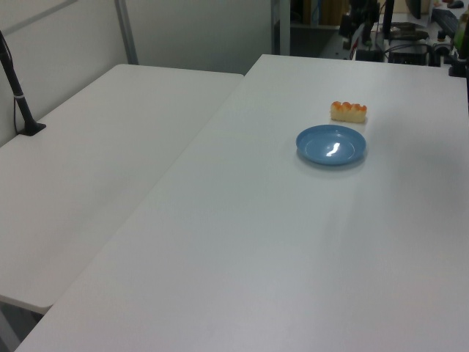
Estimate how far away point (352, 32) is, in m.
1.202
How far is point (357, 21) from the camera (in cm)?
119.9
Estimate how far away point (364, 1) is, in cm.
115.5
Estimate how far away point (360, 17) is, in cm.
119.3
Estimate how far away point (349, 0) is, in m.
1.182
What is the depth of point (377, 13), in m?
1.245
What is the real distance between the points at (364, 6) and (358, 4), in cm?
1.6
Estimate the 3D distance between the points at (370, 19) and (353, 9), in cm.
7.5
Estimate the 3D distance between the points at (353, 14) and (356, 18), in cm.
1.6
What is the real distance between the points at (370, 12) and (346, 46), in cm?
10.5
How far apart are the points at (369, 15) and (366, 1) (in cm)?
6.2
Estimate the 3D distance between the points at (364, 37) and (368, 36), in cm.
1.6
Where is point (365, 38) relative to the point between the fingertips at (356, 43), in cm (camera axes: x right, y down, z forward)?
3.1, -2.1, 2.1
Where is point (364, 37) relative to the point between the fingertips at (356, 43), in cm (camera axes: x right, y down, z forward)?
2.9, -2.3, 2.1
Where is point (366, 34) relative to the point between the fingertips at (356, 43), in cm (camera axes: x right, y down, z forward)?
3.1, -2.9, 1.3
